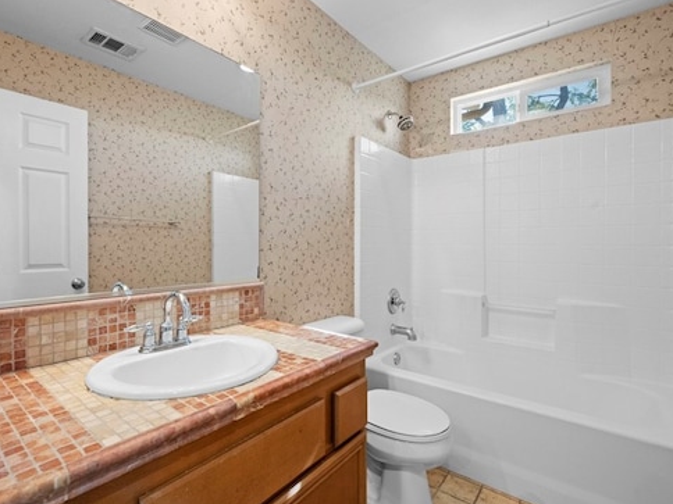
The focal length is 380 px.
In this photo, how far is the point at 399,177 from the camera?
2.80 m

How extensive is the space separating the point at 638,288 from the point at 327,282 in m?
1.74

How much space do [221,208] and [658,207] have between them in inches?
92.1

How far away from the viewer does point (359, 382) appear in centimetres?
129

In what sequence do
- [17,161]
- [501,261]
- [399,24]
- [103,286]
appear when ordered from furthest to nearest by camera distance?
[501,261] > [399,24] > [103,286] > [17,161]

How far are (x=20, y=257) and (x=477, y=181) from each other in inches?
102

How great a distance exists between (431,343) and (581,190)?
1.37m

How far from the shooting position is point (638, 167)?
89.6 inches

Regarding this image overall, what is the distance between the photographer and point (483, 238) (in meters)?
2.72

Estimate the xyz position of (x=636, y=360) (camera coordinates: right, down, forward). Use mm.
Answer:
(1657, 605, 2276)

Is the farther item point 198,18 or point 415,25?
point 415,25

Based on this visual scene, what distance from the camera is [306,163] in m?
1.98

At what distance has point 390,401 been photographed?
1924 mm

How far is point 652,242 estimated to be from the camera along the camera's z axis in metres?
2.25

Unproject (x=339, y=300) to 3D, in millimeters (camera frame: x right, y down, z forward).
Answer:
(11, 288, 2250)

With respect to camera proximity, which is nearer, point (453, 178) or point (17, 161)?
point (17, 161)

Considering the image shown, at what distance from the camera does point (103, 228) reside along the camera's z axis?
3.78 feet

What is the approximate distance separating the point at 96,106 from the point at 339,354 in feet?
3.62

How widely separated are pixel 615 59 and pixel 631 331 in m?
1.59

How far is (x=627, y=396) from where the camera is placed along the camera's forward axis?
7.30 ft

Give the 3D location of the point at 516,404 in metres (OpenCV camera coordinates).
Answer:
(0.83, 0.71, 1.85)

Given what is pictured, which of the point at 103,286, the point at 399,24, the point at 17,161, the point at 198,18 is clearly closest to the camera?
the point at 17,161

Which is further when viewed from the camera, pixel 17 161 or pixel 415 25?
pixel 415 25
